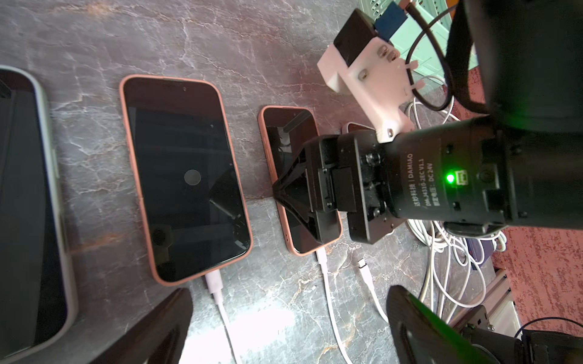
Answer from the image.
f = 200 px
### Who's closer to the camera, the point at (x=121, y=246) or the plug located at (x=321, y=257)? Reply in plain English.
The point at (x=121, y=246), I think.

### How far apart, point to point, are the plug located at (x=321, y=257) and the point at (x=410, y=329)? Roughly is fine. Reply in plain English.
My estimate is 15 cm.

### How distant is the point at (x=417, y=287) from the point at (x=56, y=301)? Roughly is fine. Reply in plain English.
~38 cm

